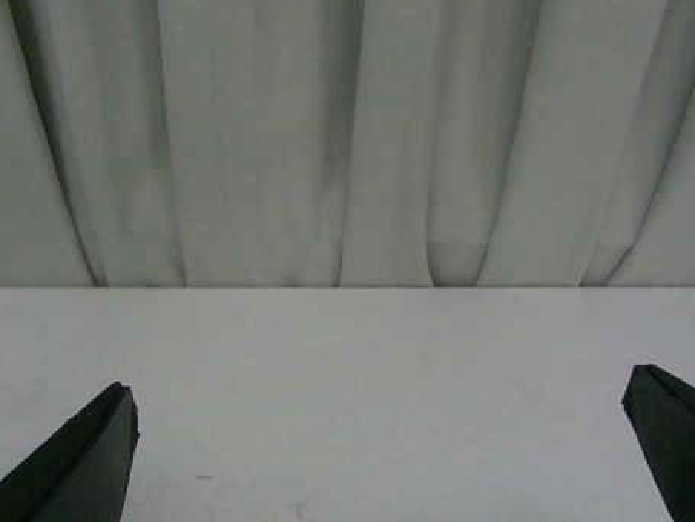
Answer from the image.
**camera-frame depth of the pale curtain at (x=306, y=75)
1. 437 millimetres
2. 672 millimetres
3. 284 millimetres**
1.

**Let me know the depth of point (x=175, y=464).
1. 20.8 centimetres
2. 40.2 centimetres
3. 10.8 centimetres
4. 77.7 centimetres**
2.

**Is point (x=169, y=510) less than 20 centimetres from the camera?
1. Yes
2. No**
2.

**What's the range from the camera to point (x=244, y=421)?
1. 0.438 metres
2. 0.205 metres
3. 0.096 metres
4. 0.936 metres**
1.

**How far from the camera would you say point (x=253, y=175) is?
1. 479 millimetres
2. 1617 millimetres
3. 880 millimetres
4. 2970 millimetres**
1.

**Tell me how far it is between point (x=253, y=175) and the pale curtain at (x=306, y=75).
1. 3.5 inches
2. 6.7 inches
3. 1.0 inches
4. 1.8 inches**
1.

